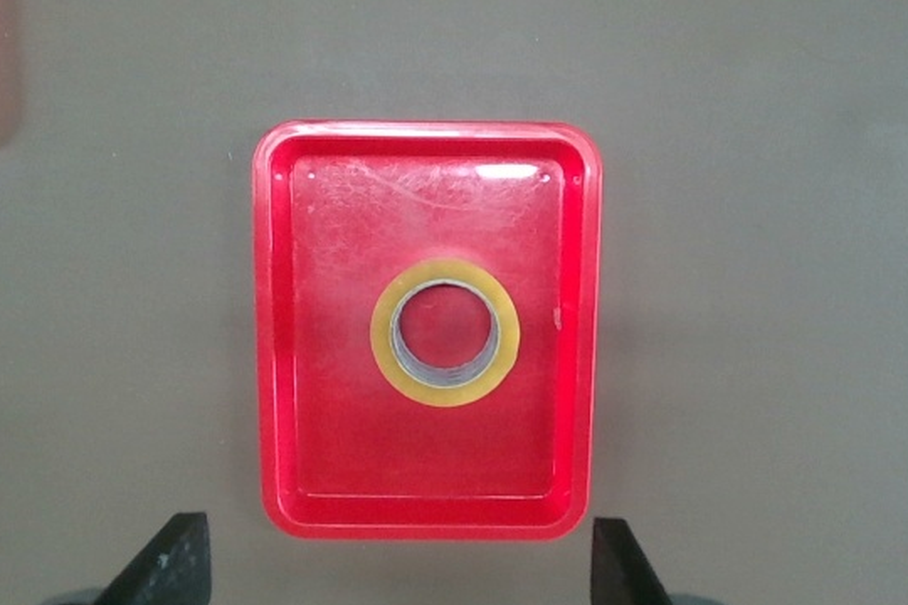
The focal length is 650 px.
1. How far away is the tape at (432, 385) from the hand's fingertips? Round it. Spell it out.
thirty-three centimetres
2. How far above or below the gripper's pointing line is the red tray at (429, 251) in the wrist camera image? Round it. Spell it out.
five centimetres up
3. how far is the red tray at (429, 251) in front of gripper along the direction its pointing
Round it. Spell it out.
thirty-seven centimetres
